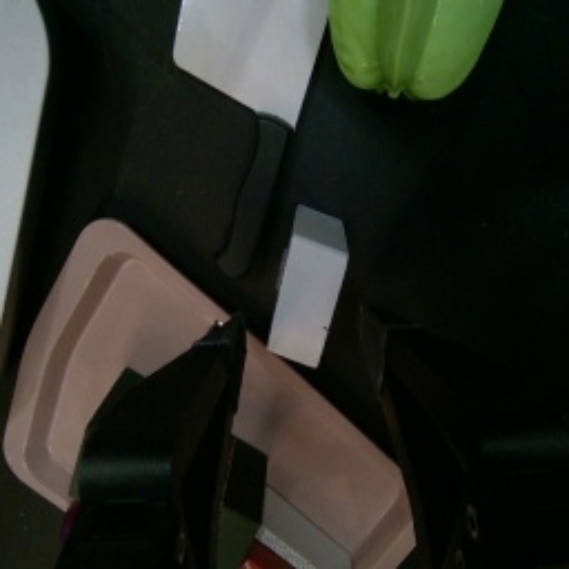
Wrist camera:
Q: Checking: how far is point x=238, y=210 from my camera right now? I need it in inches. Leave out the unit.
A: 5.8
Q: The pink tray seen at x=101, y=367 and the white card seen at x=245, y=50: distance? I need it in inches. Leave out the unit.
A: 5.6
Q: How far is point x=516, y=78 from point x=363, y=436? I need it in inches. Leave out the unit.
A: 5.3
Q: Let me know the depth of the pink tray seen at x=101, y=367. I need it in inches. Leave out the unit.
A: 7.3
